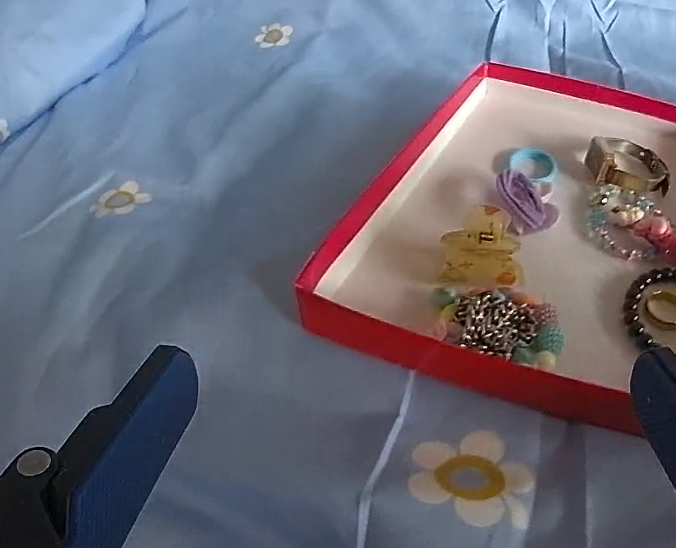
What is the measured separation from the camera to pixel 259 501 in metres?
0.184

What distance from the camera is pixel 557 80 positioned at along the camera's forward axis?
14.39 inches

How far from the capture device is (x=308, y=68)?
504 mm

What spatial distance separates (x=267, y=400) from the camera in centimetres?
22.1

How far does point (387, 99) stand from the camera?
43.8cm

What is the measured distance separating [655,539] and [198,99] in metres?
0.501

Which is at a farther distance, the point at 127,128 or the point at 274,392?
the point at 127,128

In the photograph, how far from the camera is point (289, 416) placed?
213 millimetres

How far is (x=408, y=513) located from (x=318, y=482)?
0.121 ft

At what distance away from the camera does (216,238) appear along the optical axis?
0.322m

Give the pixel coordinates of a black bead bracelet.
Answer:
[634, 304]

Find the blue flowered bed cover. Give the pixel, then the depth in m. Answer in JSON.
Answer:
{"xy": [186, 71], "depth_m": 0.546}

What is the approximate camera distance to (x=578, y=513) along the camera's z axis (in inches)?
6.11

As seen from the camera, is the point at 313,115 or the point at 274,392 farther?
the point at 313,115

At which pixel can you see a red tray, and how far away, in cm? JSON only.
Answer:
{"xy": [370, 328], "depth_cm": 21.1}

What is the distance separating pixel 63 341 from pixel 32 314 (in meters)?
0.039

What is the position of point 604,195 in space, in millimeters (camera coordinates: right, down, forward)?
(163, -46, 287)

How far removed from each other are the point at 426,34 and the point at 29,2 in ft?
1.649

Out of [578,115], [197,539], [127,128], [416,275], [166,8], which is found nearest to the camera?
[197,539]

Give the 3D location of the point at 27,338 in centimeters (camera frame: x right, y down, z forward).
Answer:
(-19.0, 4.5, 27.6)
